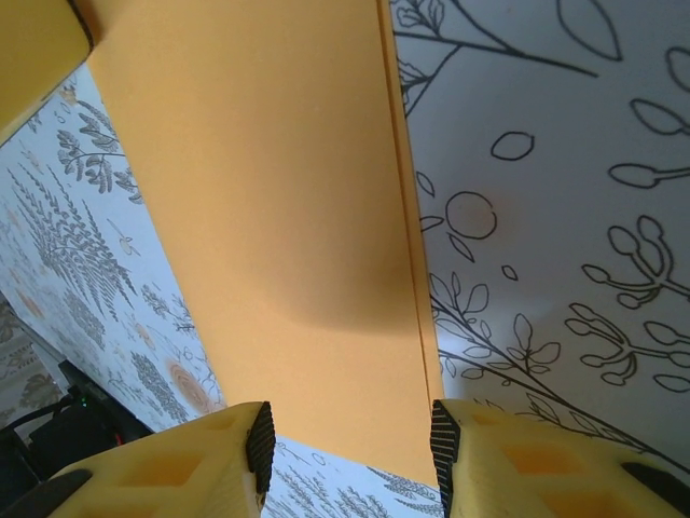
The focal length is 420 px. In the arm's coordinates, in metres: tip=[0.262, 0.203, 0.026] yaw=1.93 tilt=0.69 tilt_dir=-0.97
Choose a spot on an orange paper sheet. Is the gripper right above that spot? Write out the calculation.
Orange paper sheet: at (257, 116)
Going straight down, the gripper lands at: (395, 371)
Offset right in the picture ≈ -0.037 m
Offset up in the picture ≈ 0.058 m
Picture right, in the arm's axes = (cos(yaw), sin(yaw)) = (cos(1.93), sin(1.93)) = (-0.352, 0.936)
Picture up, in the arm's axes = (-sin(yaw), cos(yaw)) = (-0.936, -0.352)
Move = offset right · picture right + offset up · picture up = -0.037 · (-0.352, 0.936) + 0.058 · (-0.936, -0.352) = (-0.041, -0.055) m
Target = tip + move = (0.262, 0.203) + (-0.041, -0.055) = (0.221, 0.148) m
Length of the move = √((-0.041)² + (-0.055)²) = 0.069 m
Lined up (within 0.02 m)? 0.069 ≥ 0.02, so no
